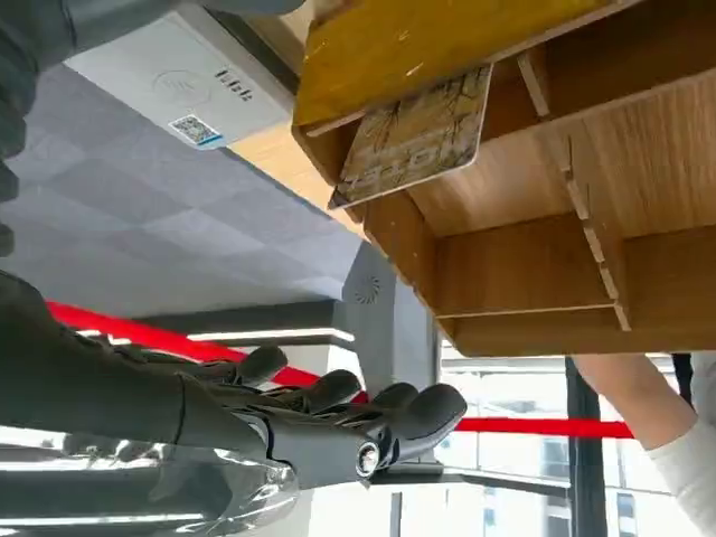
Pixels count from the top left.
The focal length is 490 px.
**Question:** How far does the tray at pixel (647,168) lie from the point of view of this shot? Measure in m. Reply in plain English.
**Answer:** Approximately 0.226 m.

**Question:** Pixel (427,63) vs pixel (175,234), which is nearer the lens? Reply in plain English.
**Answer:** Going with pixel (427,63).

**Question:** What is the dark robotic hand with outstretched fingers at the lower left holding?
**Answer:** Nothing

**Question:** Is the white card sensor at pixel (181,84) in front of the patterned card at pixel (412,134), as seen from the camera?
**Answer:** No.

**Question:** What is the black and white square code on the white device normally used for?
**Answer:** Scanning for information

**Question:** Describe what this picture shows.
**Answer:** Dark robotic hands are near a wooden compartment box holding a patterned card, with a white device, a grey tiled floor, a red strip and bright windows in view.

